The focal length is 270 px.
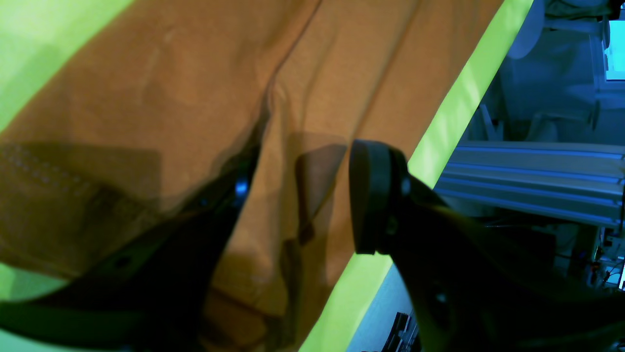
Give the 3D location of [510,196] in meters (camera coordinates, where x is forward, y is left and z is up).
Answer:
(0.294, -0.215, -0.020)

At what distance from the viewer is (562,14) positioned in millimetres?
1297

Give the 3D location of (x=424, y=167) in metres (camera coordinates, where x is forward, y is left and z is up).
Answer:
(0.210, -0.084, 0.009)

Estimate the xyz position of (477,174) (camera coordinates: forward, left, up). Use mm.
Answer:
(313, -189, 5)

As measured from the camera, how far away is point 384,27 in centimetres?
15.8

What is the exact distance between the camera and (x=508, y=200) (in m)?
0.30

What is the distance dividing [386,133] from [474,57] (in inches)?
5.37

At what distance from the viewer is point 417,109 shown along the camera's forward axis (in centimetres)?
18.8

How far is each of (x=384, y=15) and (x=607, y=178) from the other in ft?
0.84

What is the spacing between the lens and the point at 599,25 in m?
1.18

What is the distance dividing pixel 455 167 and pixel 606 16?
1544 mm

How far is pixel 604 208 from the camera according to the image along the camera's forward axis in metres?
0.23

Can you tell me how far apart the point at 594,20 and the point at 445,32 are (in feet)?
5.48

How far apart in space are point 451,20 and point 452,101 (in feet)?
0.20

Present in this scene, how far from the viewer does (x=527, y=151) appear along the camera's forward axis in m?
0.30

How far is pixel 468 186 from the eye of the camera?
326 millimetres

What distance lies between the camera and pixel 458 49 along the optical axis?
20.4 centimetres
